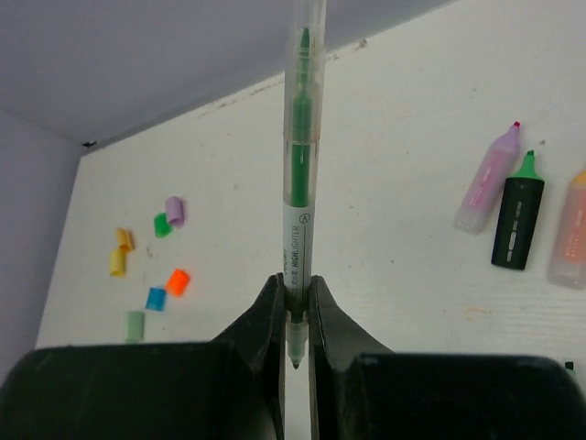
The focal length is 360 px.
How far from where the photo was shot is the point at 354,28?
0.444 meters

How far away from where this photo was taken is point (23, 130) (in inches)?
28.24

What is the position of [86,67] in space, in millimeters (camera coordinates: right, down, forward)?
(-329, -243, 547)

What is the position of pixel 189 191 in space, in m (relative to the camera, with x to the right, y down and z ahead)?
(-0.166, -0.052, 0.537)

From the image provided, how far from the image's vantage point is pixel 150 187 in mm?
596

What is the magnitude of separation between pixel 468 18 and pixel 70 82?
59.3 centimetres

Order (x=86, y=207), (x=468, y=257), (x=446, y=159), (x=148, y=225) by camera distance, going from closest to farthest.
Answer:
(x=468, y=257) < (x=446, y=159) < (x=148, y=225) < (x=86, y=207)

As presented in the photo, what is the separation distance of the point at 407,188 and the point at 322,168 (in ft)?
0.347

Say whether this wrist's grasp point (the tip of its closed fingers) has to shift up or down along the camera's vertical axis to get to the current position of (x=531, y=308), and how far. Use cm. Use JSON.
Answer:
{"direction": "down", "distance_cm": 4.5}

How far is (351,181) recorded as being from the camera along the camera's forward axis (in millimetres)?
392

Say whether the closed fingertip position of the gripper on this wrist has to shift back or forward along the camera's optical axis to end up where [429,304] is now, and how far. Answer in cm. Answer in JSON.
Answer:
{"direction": "forward", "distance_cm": 16.4}

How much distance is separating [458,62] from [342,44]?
0.510 feet

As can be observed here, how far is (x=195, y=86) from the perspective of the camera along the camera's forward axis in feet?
1.892

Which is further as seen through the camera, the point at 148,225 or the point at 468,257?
the point at 148,225

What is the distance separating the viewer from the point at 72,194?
2.446 ft

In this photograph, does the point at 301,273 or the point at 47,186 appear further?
the point at 47,186

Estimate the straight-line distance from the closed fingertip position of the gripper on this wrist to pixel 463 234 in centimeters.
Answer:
22.0

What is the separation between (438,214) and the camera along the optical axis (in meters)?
0.331

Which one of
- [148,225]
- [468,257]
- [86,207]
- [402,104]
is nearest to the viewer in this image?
[468,257]

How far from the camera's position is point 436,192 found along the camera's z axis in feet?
1.108

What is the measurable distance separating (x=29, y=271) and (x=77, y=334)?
212mm

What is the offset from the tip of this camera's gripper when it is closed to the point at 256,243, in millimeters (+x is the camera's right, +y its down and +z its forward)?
(-52, 4, 290)

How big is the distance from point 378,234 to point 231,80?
353mm

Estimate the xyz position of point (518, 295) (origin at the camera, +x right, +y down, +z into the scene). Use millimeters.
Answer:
(171, 55, 280)

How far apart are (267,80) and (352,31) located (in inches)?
5.22

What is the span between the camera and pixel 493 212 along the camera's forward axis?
0.306m

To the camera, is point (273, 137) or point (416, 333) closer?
point (416, 333)
